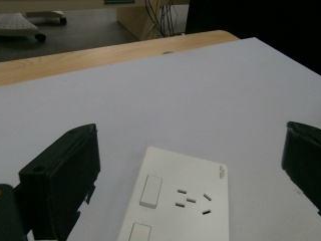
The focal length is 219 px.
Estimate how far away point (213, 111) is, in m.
0.320
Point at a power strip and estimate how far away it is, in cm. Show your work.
Position in the image: (175, 201)
Edges: (132, 193), (227, 193)
Span in the image = 227 - 132 = 95 px
True span ≈ 8.6 cm
Distance = focal length * true span / span in the image = 219 * 8.6 / 95 = 19.8 cm
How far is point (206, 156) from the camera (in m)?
0.259
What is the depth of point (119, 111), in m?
0.290
